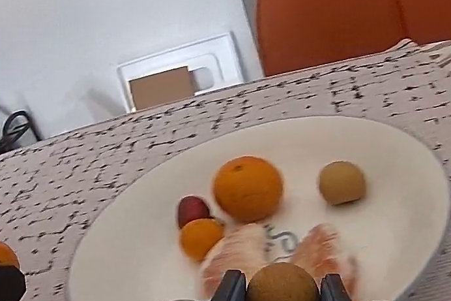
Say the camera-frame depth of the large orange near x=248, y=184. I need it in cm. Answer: 28.1
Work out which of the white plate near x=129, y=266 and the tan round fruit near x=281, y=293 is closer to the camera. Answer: tan round fruit
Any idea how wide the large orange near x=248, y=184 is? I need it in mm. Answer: 41
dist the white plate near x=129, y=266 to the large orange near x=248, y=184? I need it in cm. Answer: 8.4
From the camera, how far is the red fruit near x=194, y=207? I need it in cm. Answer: 28.8
